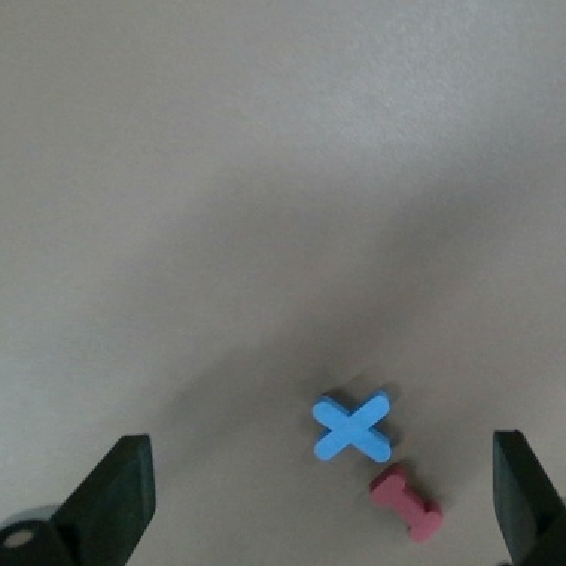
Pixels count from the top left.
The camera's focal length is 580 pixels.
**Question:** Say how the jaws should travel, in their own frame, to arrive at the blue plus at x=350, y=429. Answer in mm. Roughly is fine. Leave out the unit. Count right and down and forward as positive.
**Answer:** [7, 31, 72]

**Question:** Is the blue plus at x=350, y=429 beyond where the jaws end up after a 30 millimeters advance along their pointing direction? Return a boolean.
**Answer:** true

